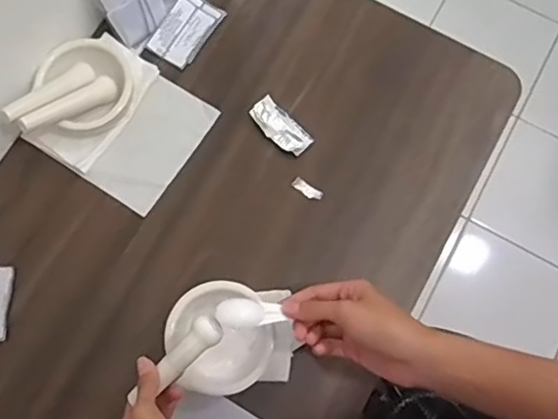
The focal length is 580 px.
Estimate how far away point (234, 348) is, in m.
0.519
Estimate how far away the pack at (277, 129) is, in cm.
62.3
